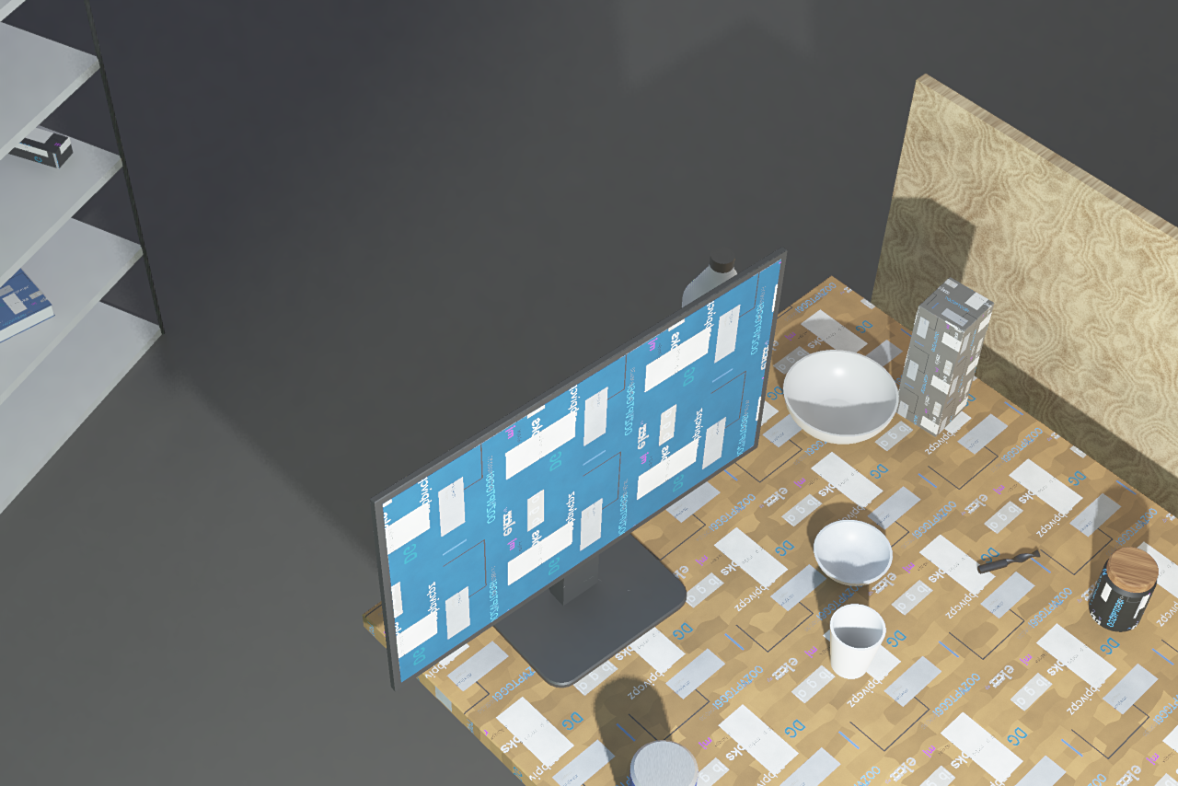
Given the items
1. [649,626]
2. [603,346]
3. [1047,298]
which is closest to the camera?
[649,626]

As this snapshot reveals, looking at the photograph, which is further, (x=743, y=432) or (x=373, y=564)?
(x=373, y=564)

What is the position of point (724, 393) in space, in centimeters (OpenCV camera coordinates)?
(16.0, 0.1, 210.8)

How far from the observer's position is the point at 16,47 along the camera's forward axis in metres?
2.960

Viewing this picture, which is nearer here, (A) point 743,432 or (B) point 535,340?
(A) point 743,432

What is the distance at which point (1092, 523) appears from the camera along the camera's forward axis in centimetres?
230.5

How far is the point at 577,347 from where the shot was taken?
3454 mm

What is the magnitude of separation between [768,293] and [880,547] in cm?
41.1

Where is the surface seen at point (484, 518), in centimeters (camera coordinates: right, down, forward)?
(-11.2, 13.5, 191.1)

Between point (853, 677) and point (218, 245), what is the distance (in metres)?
1.929

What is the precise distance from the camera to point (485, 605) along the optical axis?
2.032 metres

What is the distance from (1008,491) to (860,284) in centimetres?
129.6

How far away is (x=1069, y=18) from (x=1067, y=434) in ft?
6.178

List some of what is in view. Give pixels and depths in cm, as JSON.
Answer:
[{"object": "jar", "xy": [1124, 589], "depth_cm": 213.0}, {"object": "bowl", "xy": [840, 396], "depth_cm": 243.1}]

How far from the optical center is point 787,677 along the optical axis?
2.141m

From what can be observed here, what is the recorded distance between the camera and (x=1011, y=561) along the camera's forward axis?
2.251 metres

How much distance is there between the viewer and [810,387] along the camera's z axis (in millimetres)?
2428

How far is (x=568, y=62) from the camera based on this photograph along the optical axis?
402.4cm
